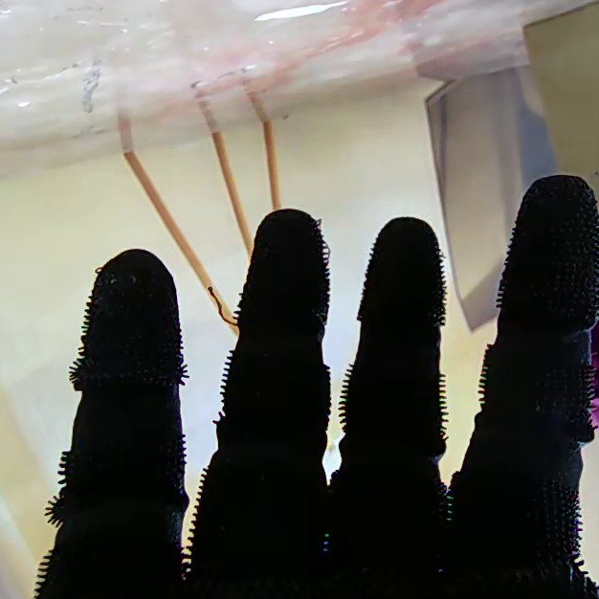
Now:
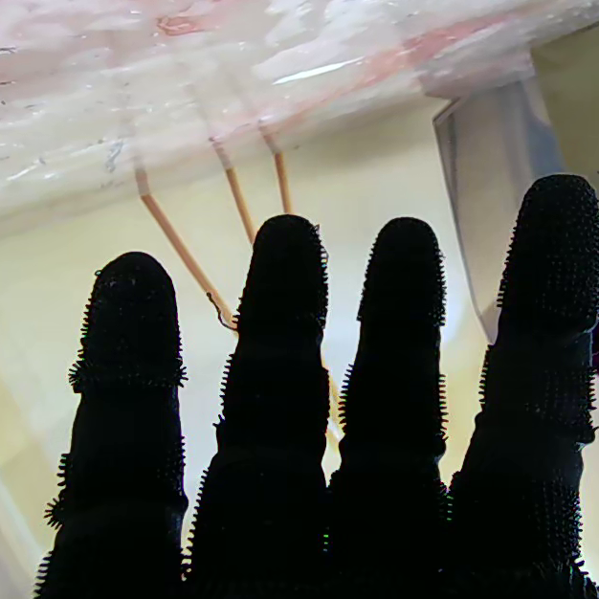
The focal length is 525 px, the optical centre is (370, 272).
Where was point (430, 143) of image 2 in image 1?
[420, 123]
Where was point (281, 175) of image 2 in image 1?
[269, 148]
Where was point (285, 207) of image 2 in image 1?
[272, 182]
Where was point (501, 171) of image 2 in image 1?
[491, 158]
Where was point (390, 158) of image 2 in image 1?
[380, 136]
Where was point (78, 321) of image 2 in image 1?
[54, 276]
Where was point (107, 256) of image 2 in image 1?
[86, 213]
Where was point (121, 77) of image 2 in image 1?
out of view
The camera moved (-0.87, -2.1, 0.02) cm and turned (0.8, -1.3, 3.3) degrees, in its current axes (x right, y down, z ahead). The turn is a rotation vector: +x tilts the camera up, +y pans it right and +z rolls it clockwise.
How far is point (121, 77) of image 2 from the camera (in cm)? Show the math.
Same point in image 1: out of view, so can't triangulate
Depth ≈ 15.0 cm
